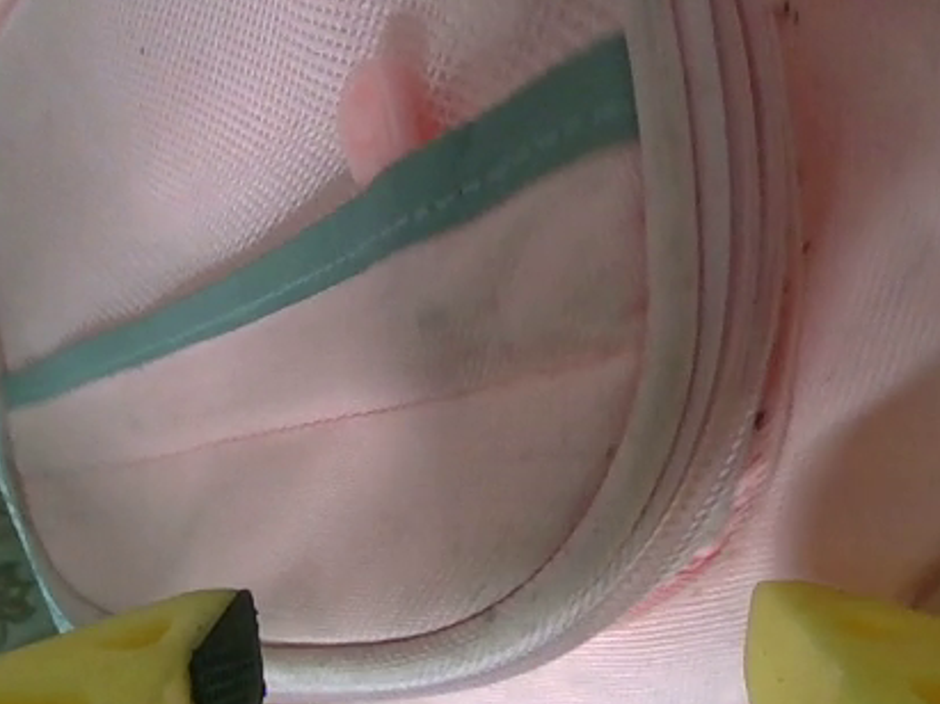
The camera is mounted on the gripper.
How far must the arm move sideways so the gripper is aligned with the bag at 598,188 in mm? Count left as positive. -11
Calculate the end-effector-frame translation, excluding approach, that aligns the gripper with the grey-green strip. Use mm. Count left and up as positive. (-9, 47)
Would the jaws have to travel up or down in the wrist-cam image to be aimed directly at the bag at 598,188? up
Tell me how much farther the gripper must advance to line up with the grey-green strip. Use mm. 28
Camera-to-bag at 598,188 range in mm? 98
